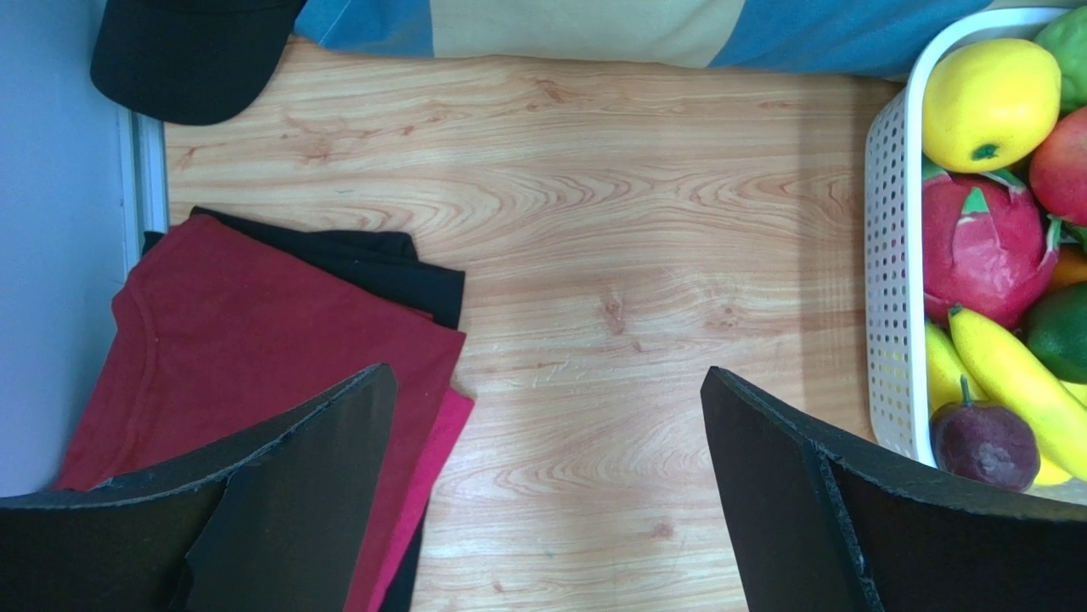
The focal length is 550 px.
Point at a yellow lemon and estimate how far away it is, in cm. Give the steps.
Location: (990, 107)
Edge pixels: (991, 40), (991, 170)
Span in pixels = 170 − 40 = 130 px
True span ≈ 7.9 cm
Distance from the camera = focal length × true span ÷ span in pixels = 550 × 7.9 ÷ 130 = 33.4 cm
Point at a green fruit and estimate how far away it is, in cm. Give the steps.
Location: (1055, 321)
Edge pixels: (1054, 291), (1054, 374)
Span in pixels = 374 − 291 = 83 px
True span ≈ 5.3 cm
Distance from the camera = focal length × true span ÷ span in pixels = 550 × 5.3 ÷ 83 = 35.1 cm
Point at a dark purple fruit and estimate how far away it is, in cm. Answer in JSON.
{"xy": [982, 439], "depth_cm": 32.7}
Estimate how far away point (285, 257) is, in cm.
37.4
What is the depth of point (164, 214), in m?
0.412
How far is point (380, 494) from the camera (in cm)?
36.3
